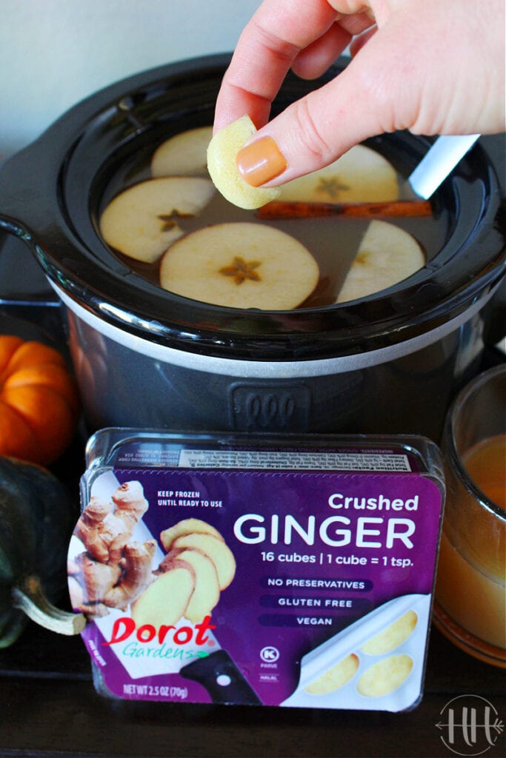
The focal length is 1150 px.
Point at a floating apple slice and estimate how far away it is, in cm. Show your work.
Location: (241, 267)
Opposite edges: (161, 261), (318, 272)
Apparent size = √((318 − 161)² + (272 − 261)²) = 157 px
Actual size ≈ 6.2 cm
Distance = focal length × actual size / apparent size = 1150 × 6.2 / 157 = 45.4 cm
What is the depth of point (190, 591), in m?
0.418
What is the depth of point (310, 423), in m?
0.440
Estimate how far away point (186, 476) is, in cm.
40.7
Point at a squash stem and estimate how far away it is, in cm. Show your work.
Location: (45, 608)
Opposite edges: (12, 588), (79, 632)
Apparent size = √((79 − 12)² + (632 − 588)²) = 80 px
Actual size ≈ 3.0 cm
Distance = focal length × actual size / apparent size = 1150 × 3.0 / 80 = 43.1 cm
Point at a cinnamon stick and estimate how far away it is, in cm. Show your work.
Location: (344, 209)
Opposite edges: (256, 212), (431, 208)
Apparent size = √((431 − 256)² + (212 − 208)²) = 175 px
Actual size ≈ 7.3 cm
Distance = focal length × actual size / apparent size = 1150 × 7.3 / 175 = 48.0 cm
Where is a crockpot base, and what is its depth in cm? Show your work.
Location: (269, 396)
Opposite edges: (81, 383), (456, 389)
Apparent size = √((456 − 81)² + (389 − 383)²) = 375 px
Actual size ≈ 14.5 cm
Distance = focal length × actual size / apparent size = 1150 × 14.5 / 375 = 44.5 cm
